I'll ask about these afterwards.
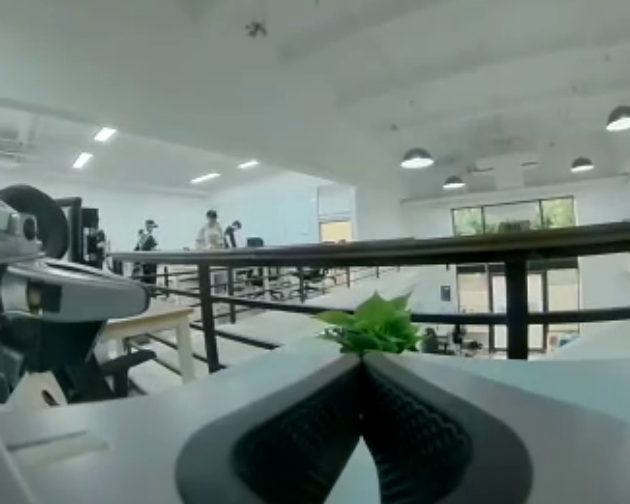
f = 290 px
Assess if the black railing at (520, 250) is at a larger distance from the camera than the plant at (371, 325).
yes

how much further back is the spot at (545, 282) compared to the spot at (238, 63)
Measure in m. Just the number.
3.1

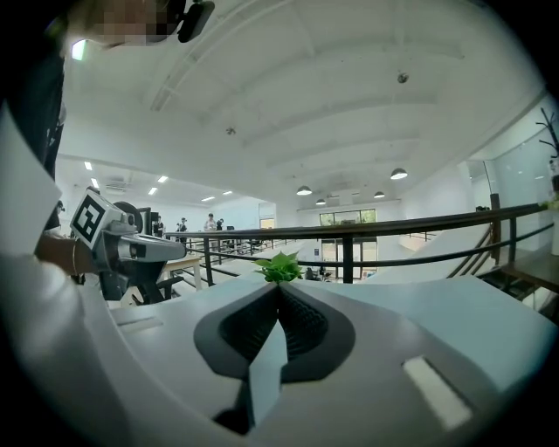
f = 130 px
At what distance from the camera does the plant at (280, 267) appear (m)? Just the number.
0.4

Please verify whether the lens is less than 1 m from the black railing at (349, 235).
yes

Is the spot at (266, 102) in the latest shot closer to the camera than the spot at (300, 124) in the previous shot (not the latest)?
yes

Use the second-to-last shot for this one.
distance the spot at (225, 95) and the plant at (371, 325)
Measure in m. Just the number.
3.8

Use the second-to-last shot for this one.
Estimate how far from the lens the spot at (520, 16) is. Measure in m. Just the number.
2.4

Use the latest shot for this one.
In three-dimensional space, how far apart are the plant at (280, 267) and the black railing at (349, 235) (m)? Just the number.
0.5

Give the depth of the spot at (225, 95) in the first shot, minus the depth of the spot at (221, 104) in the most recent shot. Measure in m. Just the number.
1.2

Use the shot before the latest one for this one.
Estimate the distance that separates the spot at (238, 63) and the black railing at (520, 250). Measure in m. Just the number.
3.9

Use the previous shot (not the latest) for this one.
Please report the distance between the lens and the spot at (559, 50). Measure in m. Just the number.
2.6

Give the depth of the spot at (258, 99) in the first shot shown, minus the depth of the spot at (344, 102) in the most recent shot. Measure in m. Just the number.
1.4

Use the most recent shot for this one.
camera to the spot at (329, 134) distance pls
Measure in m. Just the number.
3.4

